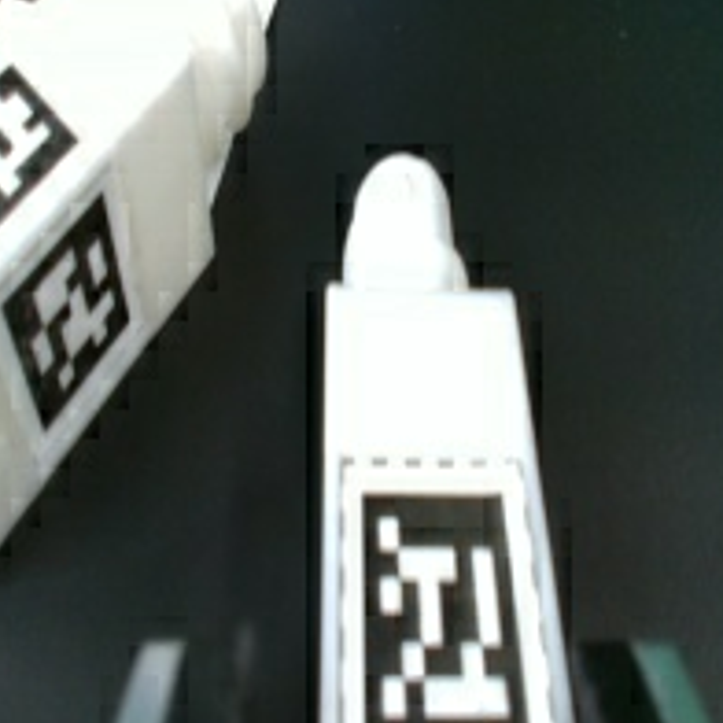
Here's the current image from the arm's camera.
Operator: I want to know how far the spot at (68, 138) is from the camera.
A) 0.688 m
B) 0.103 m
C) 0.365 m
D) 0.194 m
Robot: B
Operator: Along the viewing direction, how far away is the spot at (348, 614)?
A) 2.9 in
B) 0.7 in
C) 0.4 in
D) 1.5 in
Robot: A
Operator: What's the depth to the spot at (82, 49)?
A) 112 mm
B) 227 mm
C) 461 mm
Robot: A
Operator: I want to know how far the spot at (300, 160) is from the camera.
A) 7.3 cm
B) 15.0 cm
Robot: B
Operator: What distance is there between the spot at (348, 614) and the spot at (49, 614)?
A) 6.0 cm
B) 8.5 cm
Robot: A
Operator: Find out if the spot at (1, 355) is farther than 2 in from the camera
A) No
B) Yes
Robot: B
